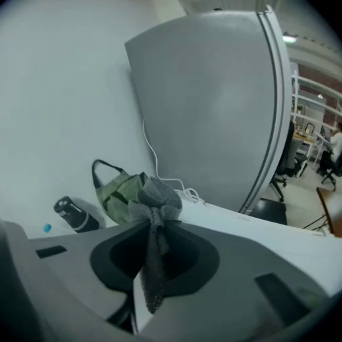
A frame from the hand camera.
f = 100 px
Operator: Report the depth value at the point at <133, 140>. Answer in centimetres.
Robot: 51.0 centimetres
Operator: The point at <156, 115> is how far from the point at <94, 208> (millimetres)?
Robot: 508 millimetres
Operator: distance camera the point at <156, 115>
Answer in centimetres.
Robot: 40.3 centimetres
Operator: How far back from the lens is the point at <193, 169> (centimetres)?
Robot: 49.3 centimetres
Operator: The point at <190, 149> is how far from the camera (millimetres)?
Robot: 443 millimetres
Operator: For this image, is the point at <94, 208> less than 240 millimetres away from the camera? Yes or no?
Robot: no
